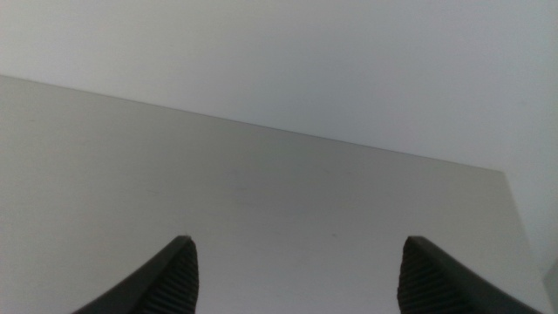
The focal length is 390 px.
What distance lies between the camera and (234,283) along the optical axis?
0.400 meters

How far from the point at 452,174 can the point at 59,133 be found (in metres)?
0.597

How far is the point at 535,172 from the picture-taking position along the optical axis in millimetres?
604

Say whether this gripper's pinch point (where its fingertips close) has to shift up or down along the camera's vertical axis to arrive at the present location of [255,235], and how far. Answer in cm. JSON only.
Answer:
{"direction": "down", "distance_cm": 6.0}

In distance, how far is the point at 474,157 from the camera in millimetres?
615

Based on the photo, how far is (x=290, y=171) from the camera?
1.889 ft

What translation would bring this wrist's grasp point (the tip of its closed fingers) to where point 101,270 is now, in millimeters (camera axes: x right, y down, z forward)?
(-184, 82, 277)

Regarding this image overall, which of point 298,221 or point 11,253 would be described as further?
point 298,221

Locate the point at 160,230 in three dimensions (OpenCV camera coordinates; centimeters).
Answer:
(-13.5, 8.4, 45.0)

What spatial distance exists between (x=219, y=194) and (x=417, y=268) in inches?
16.86

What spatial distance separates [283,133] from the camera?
66.7 centimetres

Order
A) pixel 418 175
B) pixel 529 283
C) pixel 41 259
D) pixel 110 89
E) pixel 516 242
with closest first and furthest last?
pixel 41 259
pixel 529 283
pixel 516 242
pixel 418 175
pixel 110 89

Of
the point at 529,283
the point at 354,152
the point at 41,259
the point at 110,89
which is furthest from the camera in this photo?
the point at 110,89

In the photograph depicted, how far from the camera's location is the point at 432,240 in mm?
480

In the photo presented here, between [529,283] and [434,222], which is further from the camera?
[434,222]

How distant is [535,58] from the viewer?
1.686ft

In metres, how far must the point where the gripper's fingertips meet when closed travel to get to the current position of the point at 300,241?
0.348

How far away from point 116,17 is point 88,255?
0.379 metres

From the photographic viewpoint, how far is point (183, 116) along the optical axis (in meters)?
0.679

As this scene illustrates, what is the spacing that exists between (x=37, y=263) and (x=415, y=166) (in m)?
0.515

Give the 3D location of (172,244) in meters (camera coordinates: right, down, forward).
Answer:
(-0.029, 0.024, 0.108)

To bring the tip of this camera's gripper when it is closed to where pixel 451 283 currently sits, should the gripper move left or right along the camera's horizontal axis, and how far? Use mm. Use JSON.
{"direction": "right", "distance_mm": 32}

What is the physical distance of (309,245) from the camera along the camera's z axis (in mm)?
454

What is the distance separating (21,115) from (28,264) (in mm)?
326

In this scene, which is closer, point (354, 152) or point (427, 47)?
point (427, 47)

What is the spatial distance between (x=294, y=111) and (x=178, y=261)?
0.548 m

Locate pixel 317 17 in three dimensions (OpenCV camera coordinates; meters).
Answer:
(0.053, -0.191, 0.545)
